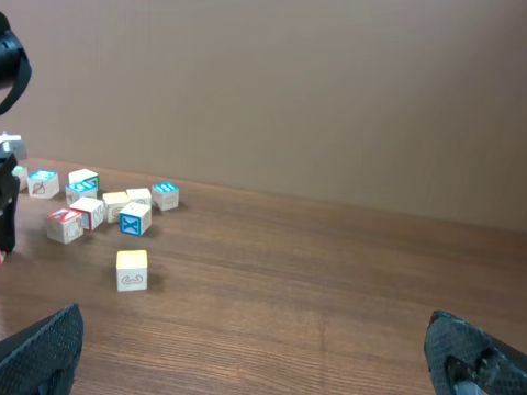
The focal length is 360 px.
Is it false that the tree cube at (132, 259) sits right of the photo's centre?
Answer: Yes.
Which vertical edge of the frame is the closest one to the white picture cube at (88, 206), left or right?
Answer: Left.
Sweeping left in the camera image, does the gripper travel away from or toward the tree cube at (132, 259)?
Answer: Toward.
